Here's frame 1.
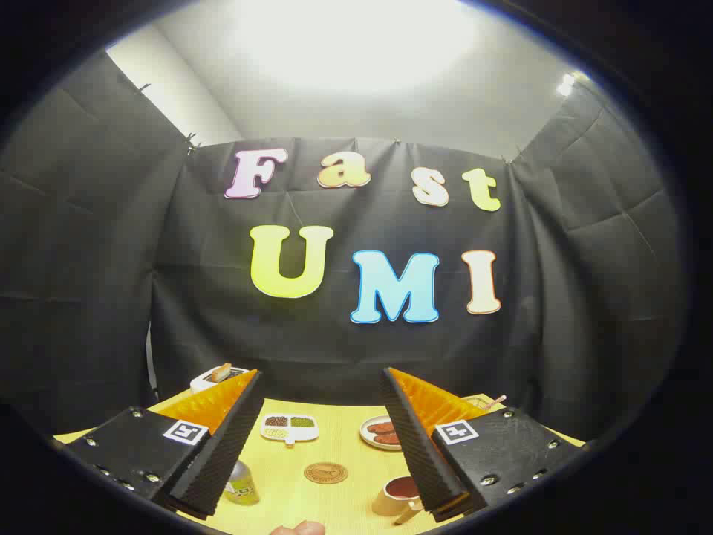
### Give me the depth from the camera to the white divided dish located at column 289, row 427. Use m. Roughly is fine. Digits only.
0.51

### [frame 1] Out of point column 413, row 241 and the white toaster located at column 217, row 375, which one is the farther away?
point column 413, row 241

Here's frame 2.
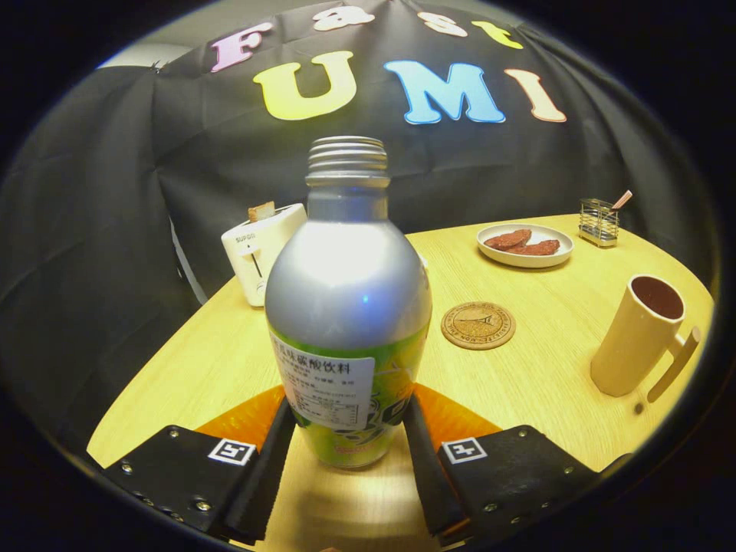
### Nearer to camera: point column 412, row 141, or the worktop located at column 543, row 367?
worktop located at column 543, row 367

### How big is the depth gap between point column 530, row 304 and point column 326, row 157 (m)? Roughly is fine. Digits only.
0.20

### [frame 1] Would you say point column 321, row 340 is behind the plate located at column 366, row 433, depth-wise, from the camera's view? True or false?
true

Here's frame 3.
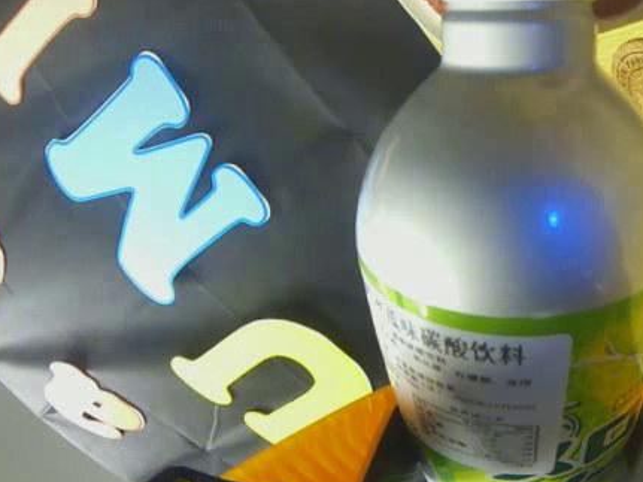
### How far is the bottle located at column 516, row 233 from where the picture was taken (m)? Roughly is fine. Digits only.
0.07

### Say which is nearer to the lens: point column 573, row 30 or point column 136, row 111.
point column 573, row 30

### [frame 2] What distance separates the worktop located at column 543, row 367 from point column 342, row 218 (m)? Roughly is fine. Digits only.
0.23

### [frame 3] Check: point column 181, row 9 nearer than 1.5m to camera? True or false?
true

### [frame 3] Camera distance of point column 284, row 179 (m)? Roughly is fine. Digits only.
0.72

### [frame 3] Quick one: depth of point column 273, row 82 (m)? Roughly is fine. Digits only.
0.68

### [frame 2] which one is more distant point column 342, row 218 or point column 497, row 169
point column 497, row 169

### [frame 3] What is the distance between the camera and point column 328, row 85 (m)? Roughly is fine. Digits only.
0.68

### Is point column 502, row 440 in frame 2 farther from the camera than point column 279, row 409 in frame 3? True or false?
false

